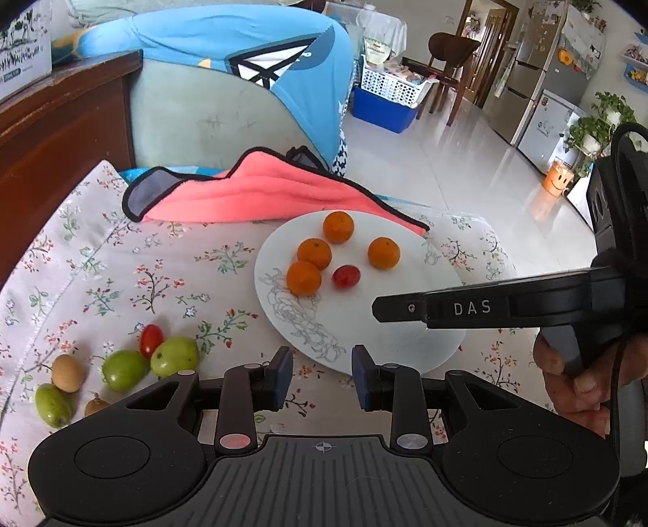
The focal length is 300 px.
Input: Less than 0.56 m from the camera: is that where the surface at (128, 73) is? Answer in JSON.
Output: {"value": true}
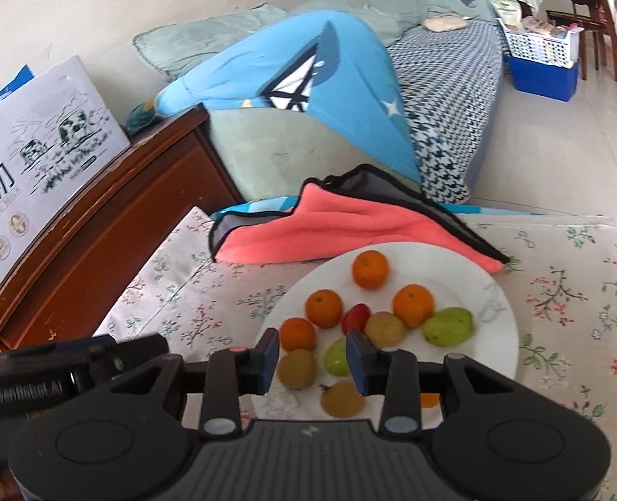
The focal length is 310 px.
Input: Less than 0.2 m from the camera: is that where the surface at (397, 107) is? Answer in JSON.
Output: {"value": false}
